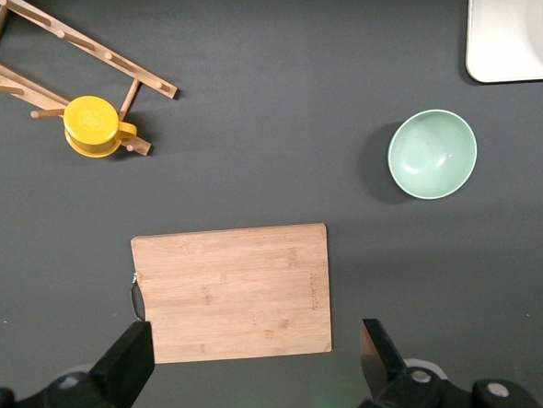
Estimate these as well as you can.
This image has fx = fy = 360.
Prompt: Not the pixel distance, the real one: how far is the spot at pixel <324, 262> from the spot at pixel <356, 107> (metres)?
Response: 0.261

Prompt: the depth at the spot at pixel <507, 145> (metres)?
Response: 0.578

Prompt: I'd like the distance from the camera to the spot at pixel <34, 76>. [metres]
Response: 0.570

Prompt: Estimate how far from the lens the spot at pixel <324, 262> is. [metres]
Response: 0.606

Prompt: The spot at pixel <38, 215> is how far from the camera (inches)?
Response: 24.1

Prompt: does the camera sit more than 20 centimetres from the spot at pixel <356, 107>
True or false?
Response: true

